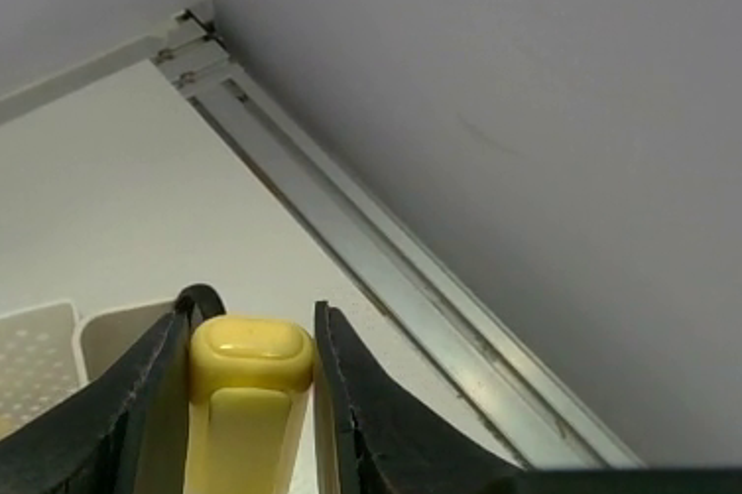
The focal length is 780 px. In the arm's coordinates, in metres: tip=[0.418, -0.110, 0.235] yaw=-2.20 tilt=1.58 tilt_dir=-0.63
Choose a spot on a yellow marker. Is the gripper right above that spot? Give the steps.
Yellow marker: pixel (247, 363)
Spot straight below the gripper: (252, 330)
Gap right in the image ≈ 0.000 m
Gap up in the image ≈ -0.010 m
Image right, in the arm's axes = (cos(yaw), sin(yaw)) = (cos(-2.20), sin(-2.20)) = (-0.589, -0.808)
Image up, in the arm's axes = (-sin(yaw), cos(yaw)) = (0.808, -0.589)
Move = gap right * image right + gap up * image up = 0.000 * (-0.589, -0.808) + (-0.010) * (0.808, -0.589) = (-0.008, 0.006) m
Target = tip + move = (0.418, -0.110) + (-0.008, 0.006) = (0.410, -0.104) m
Distance to move = sqrt((-0.008)^2 + 0.006^2) = 0.010 m
Lined up (within 0.02 m)? 0.010 < 0.02, so yes
